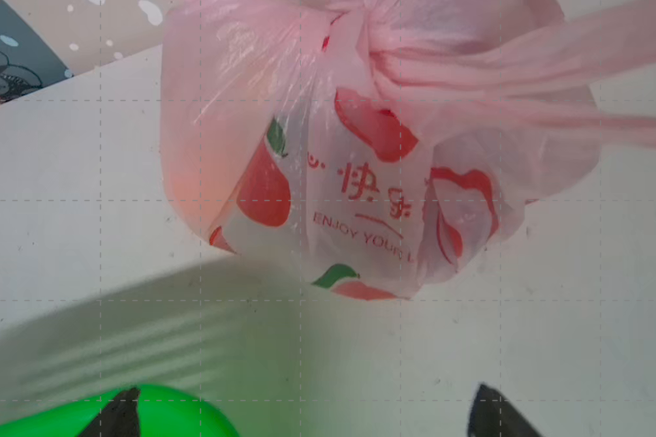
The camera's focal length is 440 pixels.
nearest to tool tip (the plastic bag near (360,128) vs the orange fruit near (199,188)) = The plastic bag.
